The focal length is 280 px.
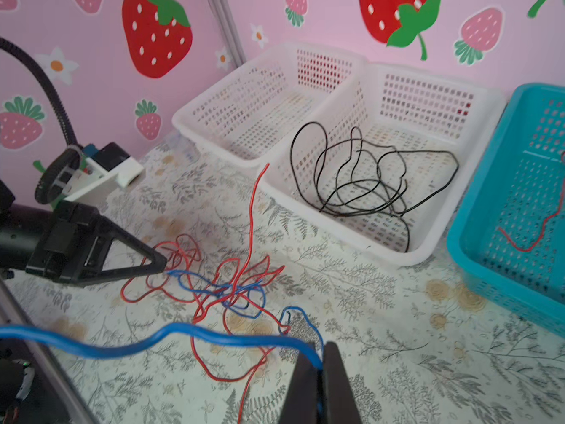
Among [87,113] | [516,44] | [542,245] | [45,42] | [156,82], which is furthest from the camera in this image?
[156,82]

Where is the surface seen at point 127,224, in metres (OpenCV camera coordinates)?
(-0.295, 0.020, 0.599)

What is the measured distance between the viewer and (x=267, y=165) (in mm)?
423

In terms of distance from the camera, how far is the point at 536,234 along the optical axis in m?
0.359

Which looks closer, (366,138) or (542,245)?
(542,245)

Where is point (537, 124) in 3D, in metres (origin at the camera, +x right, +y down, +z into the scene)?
(0.421, -0.134, 0.406)

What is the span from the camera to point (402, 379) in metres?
0.321

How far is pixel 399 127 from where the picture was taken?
0.544 metres

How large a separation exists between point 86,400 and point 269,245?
0.980 ft

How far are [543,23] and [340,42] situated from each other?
1.267ft

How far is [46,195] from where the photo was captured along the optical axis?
316 mm

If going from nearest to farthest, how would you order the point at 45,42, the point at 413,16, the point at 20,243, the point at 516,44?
the point at 20,243 < the point at 516,44 < the point at 413,16 < the point at 45,42

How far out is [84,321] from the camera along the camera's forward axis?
0.492m

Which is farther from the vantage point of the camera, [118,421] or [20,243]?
[118,421]

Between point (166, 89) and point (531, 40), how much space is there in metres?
0.795

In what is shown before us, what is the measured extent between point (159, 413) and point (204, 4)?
2.750 feet

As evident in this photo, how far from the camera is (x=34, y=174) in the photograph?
643 mm

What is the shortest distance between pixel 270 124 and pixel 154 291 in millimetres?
398

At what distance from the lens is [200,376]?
0.393 meters

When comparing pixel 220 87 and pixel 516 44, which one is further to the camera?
pixel 220 87

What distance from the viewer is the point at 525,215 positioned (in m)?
0.378

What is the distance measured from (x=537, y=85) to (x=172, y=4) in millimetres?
788

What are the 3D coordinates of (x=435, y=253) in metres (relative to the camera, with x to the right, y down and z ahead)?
(0.226, 0.057, 0.389)
